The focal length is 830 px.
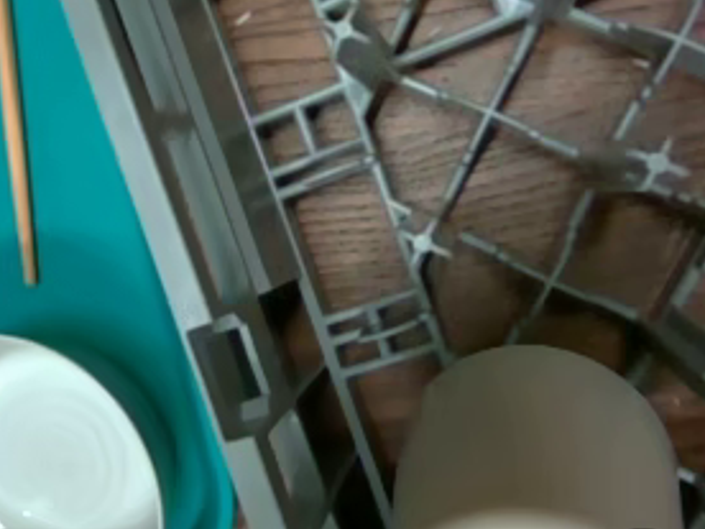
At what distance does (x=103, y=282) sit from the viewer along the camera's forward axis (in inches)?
11.93

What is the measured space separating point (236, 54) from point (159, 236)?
11.5 centimetres

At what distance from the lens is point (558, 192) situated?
0.279 meters

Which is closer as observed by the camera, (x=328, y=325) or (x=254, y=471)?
(x=254, y=471)

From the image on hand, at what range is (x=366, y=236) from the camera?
0.944 ft

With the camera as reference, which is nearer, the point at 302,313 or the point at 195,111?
the point at 195,111

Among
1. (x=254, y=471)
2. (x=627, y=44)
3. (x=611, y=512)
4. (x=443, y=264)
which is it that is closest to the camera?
(x=611, y=512)

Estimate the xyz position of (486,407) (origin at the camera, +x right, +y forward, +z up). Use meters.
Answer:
(0.032, 0.212, -0.035)

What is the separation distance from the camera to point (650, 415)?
0.234m

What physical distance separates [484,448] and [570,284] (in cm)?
10.1

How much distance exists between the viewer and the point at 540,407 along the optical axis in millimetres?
208

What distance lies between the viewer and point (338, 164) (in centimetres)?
28.5

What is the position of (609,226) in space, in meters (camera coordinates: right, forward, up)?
(0.079, 0.278, 0.012)

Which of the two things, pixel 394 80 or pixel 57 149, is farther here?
pixel 57 149

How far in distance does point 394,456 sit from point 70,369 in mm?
123

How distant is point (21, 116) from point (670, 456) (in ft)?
0.794

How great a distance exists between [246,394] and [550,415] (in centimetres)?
7.3

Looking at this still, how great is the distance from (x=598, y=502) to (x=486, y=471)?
2.3 centimetres

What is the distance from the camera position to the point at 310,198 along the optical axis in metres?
0.289

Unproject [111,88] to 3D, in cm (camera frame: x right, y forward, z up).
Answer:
(-5.9, 19.5, 4.3)

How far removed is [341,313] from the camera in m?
0.281

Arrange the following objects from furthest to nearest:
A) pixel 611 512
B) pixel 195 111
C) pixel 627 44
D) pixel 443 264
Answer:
pixel 443 264 → pixel 627 44 → pixel 195 111 → pixel 611 512

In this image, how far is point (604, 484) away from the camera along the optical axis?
0.182m
